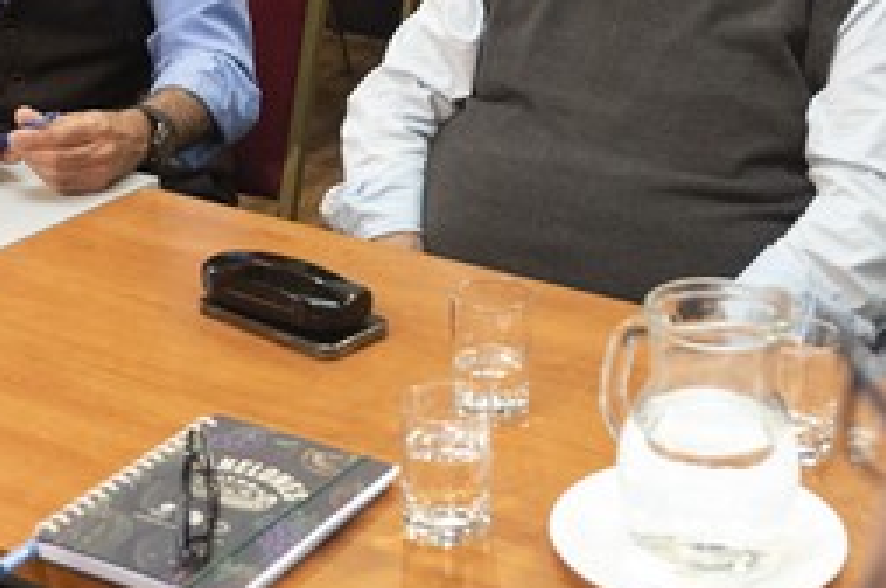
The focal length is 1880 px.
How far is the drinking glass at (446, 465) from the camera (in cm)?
145.7
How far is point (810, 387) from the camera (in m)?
1.597
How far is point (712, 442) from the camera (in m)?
1.403
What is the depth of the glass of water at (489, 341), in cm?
168.0
